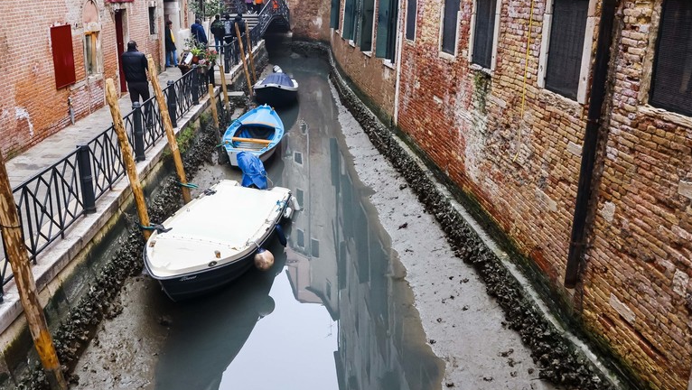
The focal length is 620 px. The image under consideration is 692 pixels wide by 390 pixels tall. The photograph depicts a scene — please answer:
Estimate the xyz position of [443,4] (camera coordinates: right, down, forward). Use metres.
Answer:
(1.39, -2.74, 8.97)

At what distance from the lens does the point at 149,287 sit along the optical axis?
6.95m

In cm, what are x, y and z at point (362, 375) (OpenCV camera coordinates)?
(15, 174, 609)

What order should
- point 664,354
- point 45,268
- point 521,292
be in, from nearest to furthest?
point 664,354
point 45,268
point 521,292

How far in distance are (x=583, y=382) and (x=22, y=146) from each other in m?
7.46

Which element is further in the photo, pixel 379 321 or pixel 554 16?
pixel 379 321

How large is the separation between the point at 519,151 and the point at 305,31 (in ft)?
83.3

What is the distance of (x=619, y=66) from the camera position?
4.60m

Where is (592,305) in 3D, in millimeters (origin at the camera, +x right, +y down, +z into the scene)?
(1920, 864, 5077)

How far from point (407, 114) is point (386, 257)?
139 inches

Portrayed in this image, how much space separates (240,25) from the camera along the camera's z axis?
2047 centimetres

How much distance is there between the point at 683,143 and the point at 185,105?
9.46 metres

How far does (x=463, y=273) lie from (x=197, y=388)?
316 centimetres

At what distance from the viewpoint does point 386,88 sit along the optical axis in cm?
1251

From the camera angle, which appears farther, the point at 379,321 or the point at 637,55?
the point at 379,321

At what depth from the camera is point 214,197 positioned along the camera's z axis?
805 cm

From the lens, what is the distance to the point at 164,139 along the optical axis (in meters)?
9.79

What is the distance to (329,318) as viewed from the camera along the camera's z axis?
7147 mm

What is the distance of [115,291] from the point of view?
665 centimetres

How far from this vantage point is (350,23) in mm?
16692

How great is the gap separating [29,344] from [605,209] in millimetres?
4581

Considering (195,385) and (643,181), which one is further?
(195,385)

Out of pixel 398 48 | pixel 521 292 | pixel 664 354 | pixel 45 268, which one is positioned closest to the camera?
pixel 664 354
